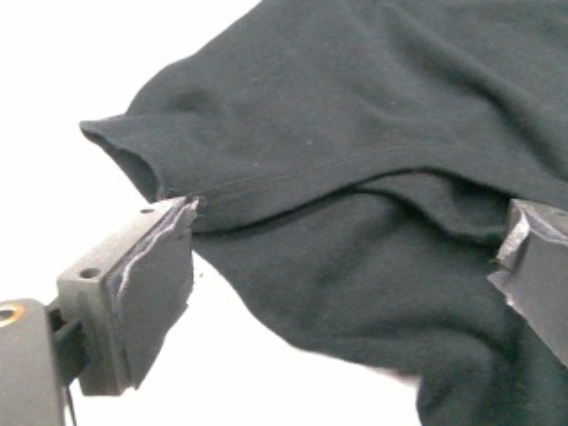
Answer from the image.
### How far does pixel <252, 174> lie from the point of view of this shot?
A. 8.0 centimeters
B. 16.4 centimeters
B.

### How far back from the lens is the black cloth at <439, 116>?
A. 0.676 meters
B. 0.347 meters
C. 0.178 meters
C.

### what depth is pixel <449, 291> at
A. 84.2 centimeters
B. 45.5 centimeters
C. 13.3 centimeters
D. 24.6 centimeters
C.

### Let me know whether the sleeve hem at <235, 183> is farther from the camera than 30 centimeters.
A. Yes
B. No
B.

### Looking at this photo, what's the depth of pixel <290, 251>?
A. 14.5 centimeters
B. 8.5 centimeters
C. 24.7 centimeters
A.

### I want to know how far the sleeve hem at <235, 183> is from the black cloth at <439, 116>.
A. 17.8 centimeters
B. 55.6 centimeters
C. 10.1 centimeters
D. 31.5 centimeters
C.

